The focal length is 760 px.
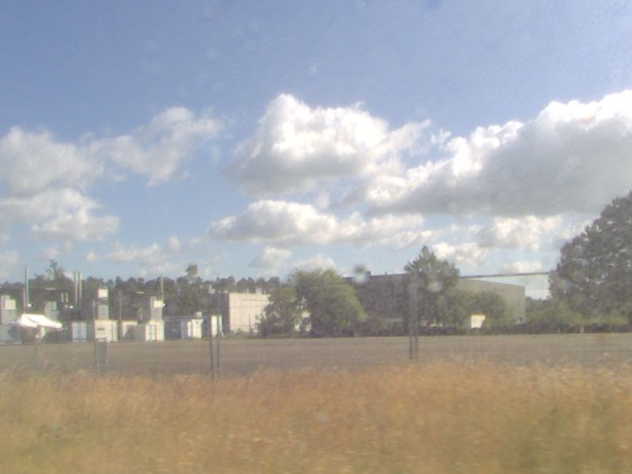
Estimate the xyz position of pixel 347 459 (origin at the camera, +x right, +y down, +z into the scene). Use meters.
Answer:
(0.20, 1.35, 4.70)

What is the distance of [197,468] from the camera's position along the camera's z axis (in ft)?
18.9

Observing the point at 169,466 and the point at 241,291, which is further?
the point at 241,291

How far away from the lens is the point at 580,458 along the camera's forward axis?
5325 millimetres

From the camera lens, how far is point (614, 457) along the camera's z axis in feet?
18.0

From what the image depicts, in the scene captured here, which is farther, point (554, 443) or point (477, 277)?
point (477, 277)

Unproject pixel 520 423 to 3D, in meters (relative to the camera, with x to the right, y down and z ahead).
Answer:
(1.69, 1.47, 6.19)

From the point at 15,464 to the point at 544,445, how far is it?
454 cm

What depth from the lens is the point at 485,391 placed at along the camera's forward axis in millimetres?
6504

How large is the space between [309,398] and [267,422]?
0.47m

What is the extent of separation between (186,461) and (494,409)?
257 cm

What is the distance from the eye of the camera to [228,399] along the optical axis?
8889mm

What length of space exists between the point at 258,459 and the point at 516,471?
1.75 meters

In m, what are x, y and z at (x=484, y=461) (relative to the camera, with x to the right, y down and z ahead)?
(1.14, 1.45, 5.02)

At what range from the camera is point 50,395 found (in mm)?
10404

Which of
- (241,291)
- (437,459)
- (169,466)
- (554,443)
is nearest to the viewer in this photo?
(437,459)

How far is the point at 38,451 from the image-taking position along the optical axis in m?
7.00

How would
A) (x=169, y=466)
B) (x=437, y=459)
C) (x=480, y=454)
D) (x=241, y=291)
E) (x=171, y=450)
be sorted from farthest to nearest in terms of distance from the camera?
(x=241, y=291) > (x=171, y=450) > (x=169, y=466) > (x=480, y=454) > (x=437, y=459)

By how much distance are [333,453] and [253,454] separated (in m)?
0.53

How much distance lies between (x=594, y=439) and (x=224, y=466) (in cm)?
291

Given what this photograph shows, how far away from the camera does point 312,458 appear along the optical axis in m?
5.34

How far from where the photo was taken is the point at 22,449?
6.86 metres

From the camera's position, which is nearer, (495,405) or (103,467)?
(103,467)
